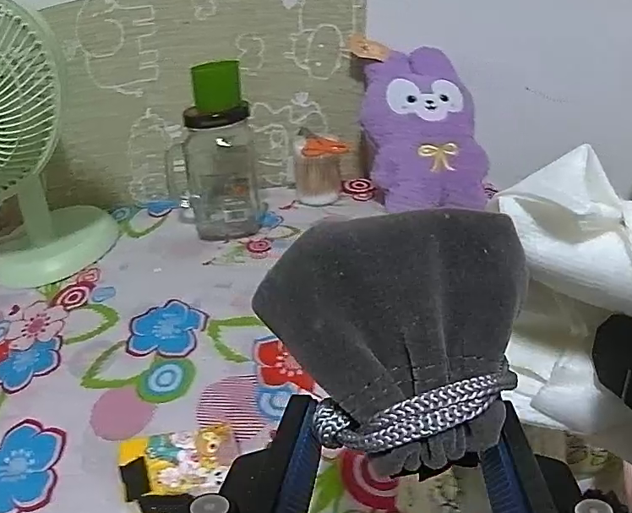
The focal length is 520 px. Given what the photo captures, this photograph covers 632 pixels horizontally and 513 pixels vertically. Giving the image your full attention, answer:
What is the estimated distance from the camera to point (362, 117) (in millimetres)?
594

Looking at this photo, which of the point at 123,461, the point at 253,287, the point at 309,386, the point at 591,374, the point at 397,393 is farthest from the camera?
the point at 253,287

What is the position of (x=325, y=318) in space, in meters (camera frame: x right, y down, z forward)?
(0.002, 0.012, 0.098)

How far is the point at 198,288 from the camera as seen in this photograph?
488 millimetres

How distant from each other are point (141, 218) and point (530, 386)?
589mm

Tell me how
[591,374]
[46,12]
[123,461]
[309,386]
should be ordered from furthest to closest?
[46,12], [309,386], [123,461], [591,374]

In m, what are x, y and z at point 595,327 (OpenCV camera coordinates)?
(0.068, 0.017, 0.114)

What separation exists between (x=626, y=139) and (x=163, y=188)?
0.70 metres

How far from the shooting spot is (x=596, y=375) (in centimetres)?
10.9

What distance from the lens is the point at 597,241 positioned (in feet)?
0.33

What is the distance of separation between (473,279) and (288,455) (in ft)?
0.16

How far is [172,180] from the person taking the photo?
2.222ft

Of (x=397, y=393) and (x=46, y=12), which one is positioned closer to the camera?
(x=397, y=393)

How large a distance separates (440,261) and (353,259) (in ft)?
0.06

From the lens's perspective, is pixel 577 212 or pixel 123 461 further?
pixel 123 461

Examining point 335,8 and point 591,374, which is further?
point 335,8

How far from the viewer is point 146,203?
2.242ft

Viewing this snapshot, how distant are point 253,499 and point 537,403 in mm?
83

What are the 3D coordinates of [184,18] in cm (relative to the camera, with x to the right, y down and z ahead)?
(-16.9, -28.9, 57.8)

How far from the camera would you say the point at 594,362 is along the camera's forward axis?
11.0 centimetres

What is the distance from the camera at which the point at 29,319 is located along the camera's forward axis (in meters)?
0.46

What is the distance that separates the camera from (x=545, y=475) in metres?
0.08

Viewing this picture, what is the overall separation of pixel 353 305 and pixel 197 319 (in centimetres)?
36.7
